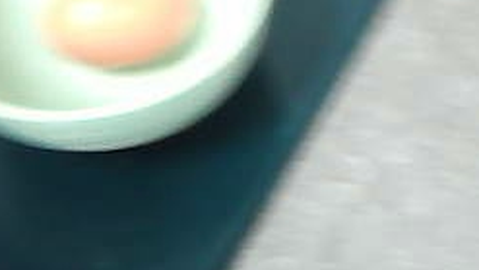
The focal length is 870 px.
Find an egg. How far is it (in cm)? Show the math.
Pixel: (125, 12)
Opposite edges: (45, 14), (196, 14)
Size in the image = 196 - 45 = 151 px
Physical size ≈ 6.2 cm
Distance = focal length * physical size / size in the image = 870 * 6.2 / 151 = 35.7 cm
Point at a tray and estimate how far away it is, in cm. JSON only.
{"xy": [72, 265], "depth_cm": 33.1}
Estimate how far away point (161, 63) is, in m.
0.377
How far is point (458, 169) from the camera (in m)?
0.360
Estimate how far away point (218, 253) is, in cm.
33.3
